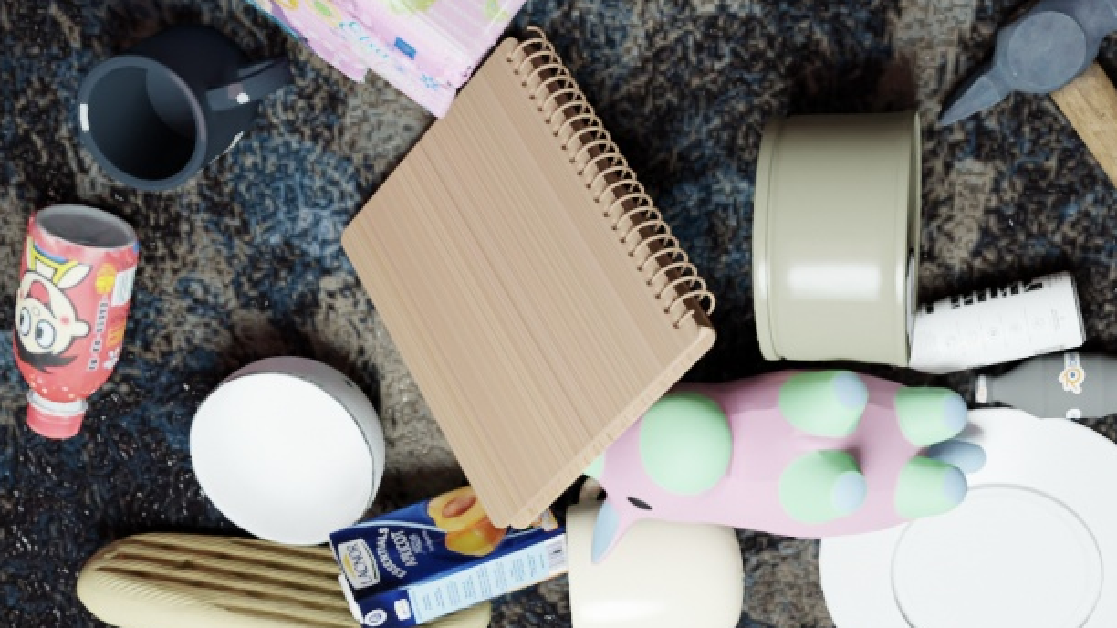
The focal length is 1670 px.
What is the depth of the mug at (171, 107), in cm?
89.5
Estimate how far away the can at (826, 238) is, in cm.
85.2
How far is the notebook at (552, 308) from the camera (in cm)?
87.8
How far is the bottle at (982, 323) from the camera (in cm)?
91.0
